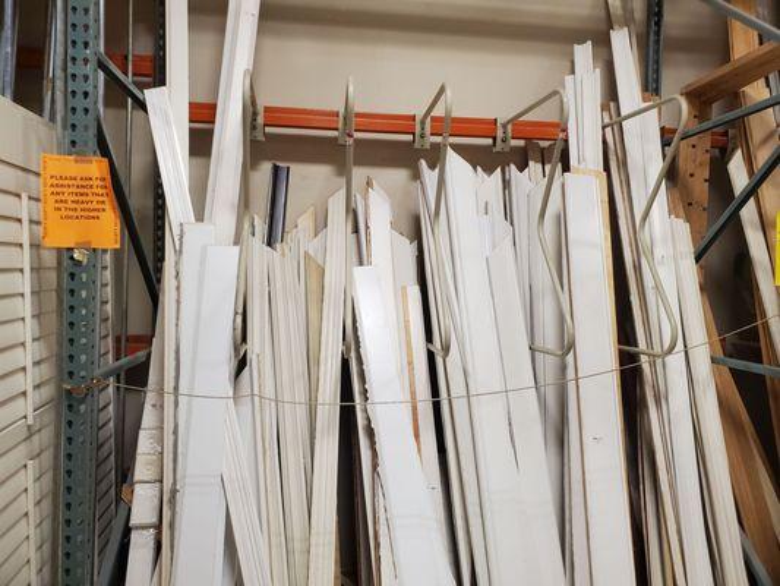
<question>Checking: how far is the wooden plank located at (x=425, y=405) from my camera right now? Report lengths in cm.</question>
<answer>171.9 cm</answer>
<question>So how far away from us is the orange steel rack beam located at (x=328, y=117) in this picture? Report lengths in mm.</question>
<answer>1852 mm</answer>
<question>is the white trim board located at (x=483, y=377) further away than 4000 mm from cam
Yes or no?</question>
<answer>no</answer>
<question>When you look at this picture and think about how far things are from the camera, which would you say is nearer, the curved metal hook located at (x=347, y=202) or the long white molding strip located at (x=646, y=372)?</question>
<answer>the curved metal hook</answer>
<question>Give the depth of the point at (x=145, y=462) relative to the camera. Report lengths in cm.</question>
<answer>156.4 cm</answer>
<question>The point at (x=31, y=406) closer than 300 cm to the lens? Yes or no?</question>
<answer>yes</answer>
